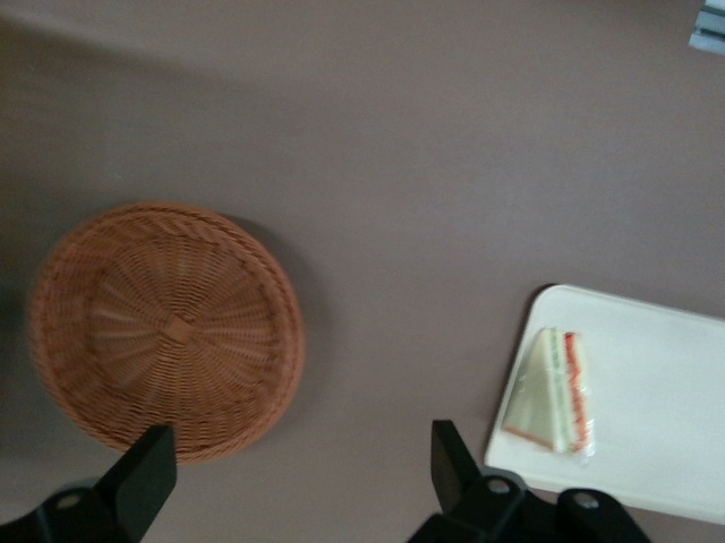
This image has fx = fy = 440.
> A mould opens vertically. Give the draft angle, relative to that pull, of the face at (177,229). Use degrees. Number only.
32
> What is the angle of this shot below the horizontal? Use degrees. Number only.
81
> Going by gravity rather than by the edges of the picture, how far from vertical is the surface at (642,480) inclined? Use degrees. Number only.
90
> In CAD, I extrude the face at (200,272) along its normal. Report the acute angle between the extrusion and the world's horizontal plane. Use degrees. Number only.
89
